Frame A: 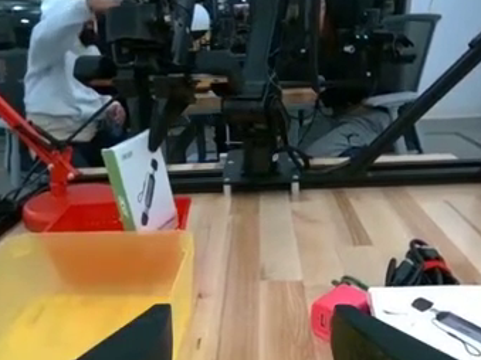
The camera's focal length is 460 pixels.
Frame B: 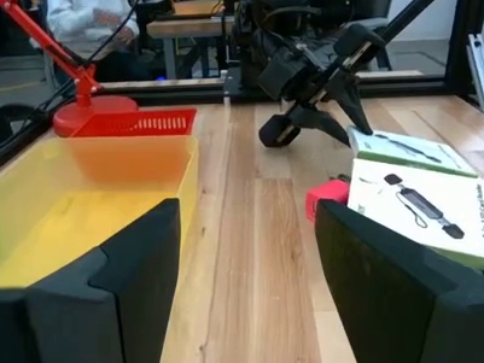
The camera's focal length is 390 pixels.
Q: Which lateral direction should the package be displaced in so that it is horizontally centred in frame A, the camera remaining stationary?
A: Right
